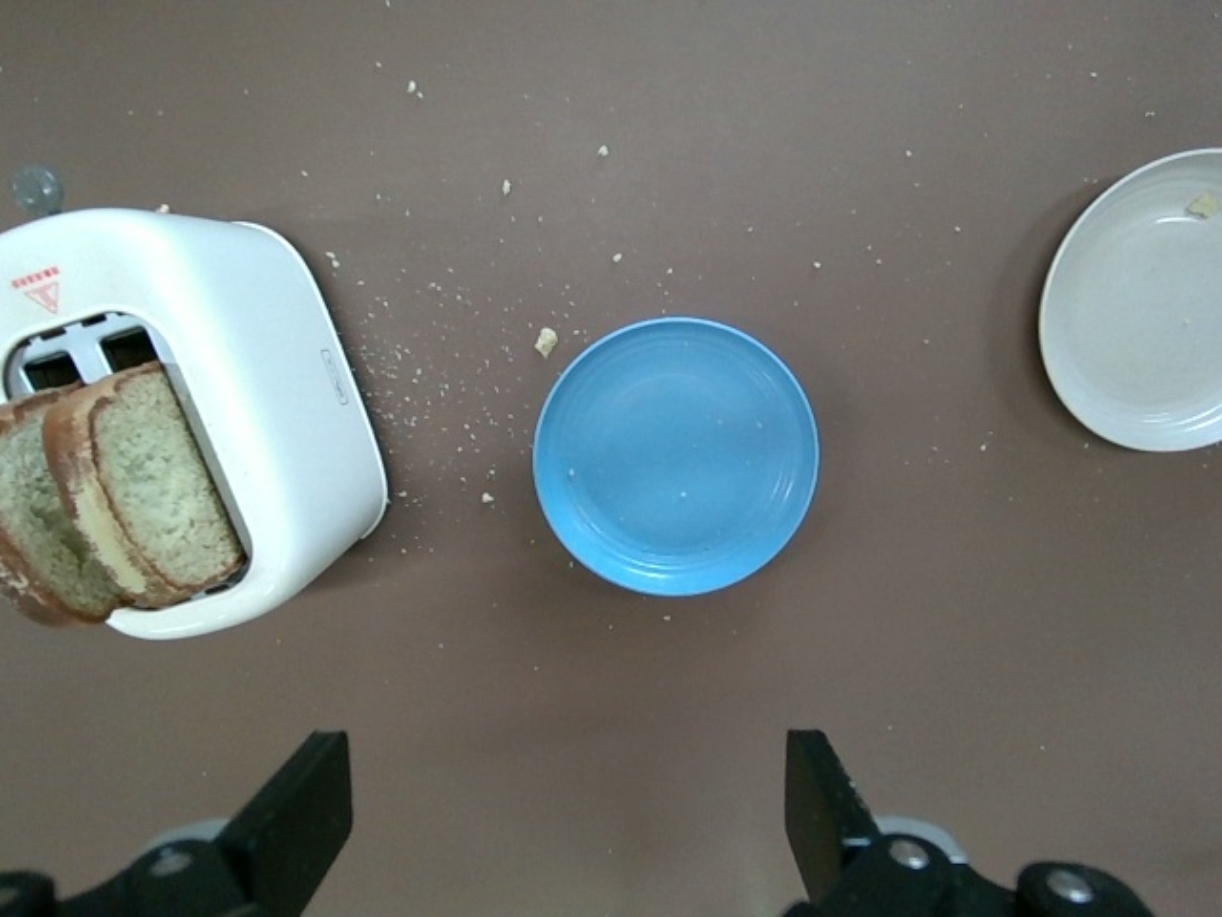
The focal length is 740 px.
Quick one: is the blue plate under 0.14 meters wide? Answer yes or no. -> No.
Figure out whether the blue plate or the toaster is nearer the camera. -> That's the toaster.
Between the blue plate at pixel (676,438) and the toaster at pixel (107,291), how far is it? -> My estimate is 0.343 meters.
